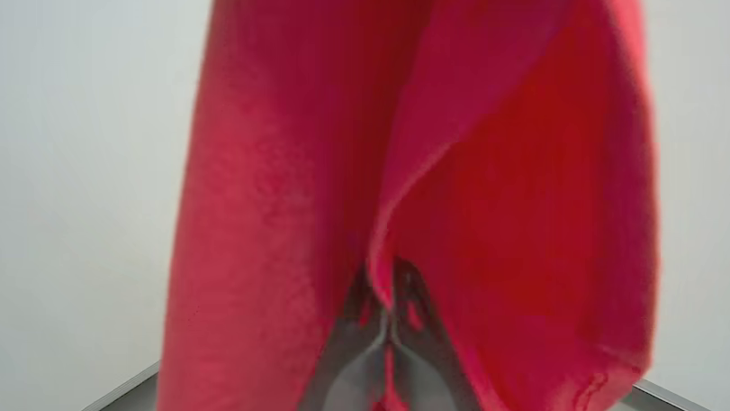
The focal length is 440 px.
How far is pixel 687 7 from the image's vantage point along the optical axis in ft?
1.35

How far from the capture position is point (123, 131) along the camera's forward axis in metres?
0.49

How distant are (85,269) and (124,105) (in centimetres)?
19.2

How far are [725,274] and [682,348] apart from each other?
11.6cm

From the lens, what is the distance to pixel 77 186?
0.47 meters

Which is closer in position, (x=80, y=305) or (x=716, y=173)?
(x=716, y=173)

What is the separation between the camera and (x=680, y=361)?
531 millimetres

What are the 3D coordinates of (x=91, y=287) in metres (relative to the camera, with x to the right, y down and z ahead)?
(-0.321, 0.096, 0.513)

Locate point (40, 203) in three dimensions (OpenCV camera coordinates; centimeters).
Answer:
(-32.7, -0.2, 44.4)

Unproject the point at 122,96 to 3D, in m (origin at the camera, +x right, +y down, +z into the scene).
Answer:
(-0.256, -0.115, 0.475)

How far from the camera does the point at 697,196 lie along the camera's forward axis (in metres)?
0.46

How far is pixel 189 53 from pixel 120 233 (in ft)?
0.74

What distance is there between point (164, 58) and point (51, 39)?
0.11 m

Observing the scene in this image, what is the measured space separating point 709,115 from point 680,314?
0.24 metres

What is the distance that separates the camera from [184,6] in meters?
0.49

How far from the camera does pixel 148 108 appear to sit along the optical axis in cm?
50.0

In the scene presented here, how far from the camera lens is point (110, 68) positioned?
0.46m

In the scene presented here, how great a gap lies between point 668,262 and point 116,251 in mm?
651

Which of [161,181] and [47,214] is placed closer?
[47,214]

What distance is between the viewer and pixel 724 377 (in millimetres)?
504
